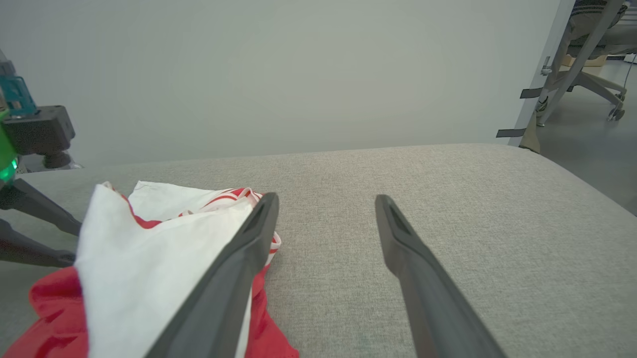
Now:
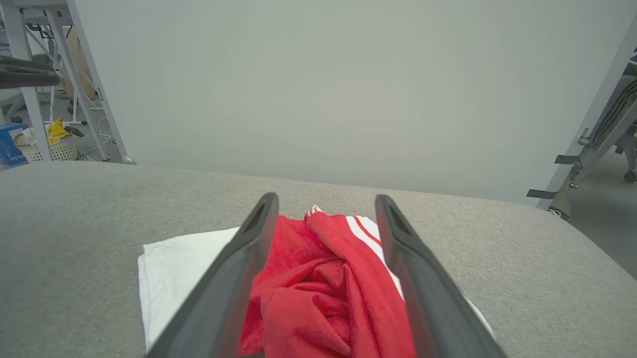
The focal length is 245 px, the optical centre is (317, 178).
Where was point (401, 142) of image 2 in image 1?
[364, 100]
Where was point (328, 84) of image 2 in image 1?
[275, 46]
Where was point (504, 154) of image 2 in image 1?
[469, 96]
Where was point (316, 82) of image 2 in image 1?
[262, 46]
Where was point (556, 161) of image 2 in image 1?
[521, 96]
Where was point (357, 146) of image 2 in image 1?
[319, 111]
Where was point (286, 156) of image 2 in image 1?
[247, 134]
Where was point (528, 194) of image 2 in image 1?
[498, 134]
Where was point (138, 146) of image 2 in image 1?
[85, 150]
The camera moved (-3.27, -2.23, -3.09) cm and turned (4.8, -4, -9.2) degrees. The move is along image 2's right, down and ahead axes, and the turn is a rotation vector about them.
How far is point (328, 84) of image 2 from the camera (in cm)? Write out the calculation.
Match in image 1: (275, 46)
Lens distortion: small
Without the rotation = (275, 46) rotated by (-4.8, 4, 9.2) degrees = (313, 69)
Disparity in x = 313 - 328 = -15 px
Pixels from centre = 313 - 317 = -4 px
Depth = (focal length * move right - pixels from centre * move ahead) / disparity = (245 * (-3.27) - (-4) * (-3.09)) / (-15) = (-801.15 - 12.36) / (-15) = -813.51 / (-15) = 54.2 cm
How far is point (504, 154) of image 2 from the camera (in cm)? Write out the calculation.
Match in image 1: (469, 96)
Lens distortion: small
Without the rotation = (469, 96) rotated by (-4.8, 4, 9.2) degrees = (500, 142)
Disparity in y = 142 - 154 = -12 px
Pixels from centre = 142 - 178 = -36 px
Depth = (focal length * move down - pixels from centre * move ahead) / disparity = (245 * (-2.23) - (-36) * (-3.09)) / (-12) = (-546.35 - 111.24) / (-12) = -657.59 / (-12) = 54.8 cm
